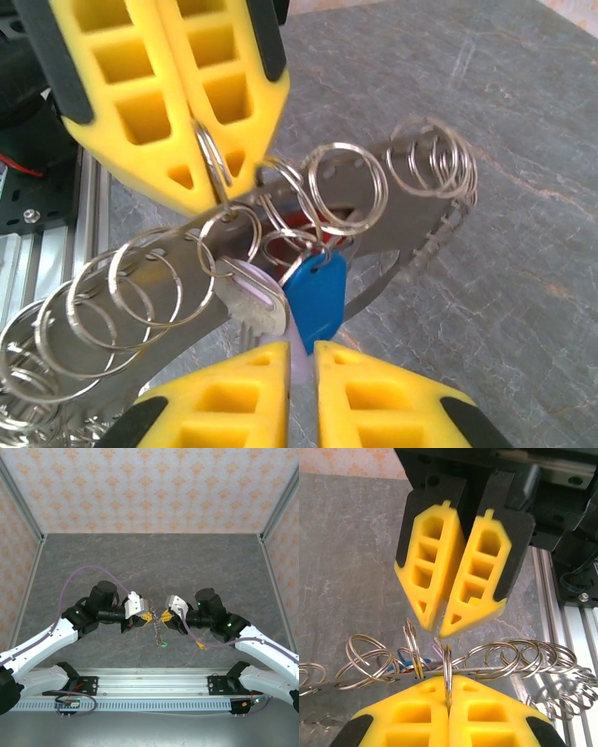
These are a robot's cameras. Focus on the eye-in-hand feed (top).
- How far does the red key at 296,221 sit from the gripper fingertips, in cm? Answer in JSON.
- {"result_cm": 4}
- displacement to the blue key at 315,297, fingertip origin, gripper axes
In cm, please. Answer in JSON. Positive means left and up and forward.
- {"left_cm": 0, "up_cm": 1, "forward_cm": 2}
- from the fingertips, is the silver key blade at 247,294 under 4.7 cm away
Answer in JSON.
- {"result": true}
